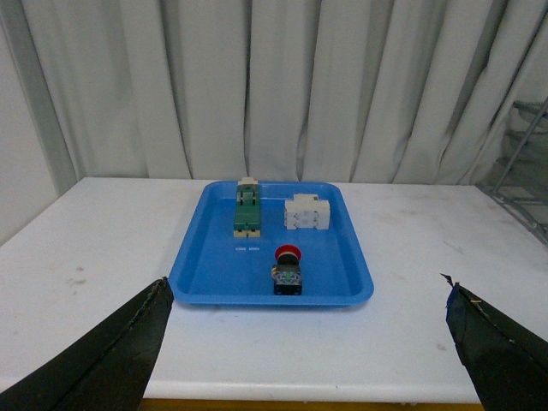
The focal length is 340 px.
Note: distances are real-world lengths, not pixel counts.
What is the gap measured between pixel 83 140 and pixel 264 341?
56.2cm

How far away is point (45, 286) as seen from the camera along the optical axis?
0.460m

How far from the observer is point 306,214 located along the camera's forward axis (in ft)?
1.904

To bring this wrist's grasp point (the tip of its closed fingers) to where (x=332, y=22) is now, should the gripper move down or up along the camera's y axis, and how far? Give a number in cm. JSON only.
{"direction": "up", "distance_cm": 32.8}

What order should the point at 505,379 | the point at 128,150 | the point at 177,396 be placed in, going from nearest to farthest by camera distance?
the point at 505,379 → the point at 177,396 → the point at 128,150

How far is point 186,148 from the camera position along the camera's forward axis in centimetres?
70.7

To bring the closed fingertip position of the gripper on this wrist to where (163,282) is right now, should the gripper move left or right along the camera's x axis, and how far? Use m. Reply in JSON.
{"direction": "left", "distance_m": 0.040}

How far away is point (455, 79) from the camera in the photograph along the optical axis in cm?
60.6

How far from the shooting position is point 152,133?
67.4cm

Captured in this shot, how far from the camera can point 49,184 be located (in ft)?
2.159

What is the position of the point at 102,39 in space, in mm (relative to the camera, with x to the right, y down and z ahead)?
(-293, -292, 579)

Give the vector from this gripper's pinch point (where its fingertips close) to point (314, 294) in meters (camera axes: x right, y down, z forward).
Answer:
(0.046, 0.091, 0.354)

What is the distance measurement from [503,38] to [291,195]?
0.450m

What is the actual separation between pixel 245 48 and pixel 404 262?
442 millimetres

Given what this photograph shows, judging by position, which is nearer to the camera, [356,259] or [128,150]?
[356,259]

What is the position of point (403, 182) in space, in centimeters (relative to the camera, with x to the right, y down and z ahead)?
(28.7, -6.1, 75.3)

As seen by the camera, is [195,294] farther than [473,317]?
Yes

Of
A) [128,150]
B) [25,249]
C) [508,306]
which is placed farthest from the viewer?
[128,150]

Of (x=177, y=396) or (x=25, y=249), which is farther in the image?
(x=25, y=249)

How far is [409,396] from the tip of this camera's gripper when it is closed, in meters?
0.324

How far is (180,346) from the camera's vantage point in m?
0.383

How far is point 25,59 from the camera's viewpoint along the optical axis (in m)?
0.588

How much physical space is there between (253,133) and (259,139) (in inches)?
0.78

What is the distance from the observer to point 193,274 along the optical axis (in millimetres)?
484

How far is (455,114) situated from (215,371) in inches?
24.95

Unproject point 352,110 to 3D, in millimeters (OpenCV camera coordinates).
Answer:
(147, -187, 636)

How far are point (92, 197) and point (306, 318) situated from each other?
501 millimetres
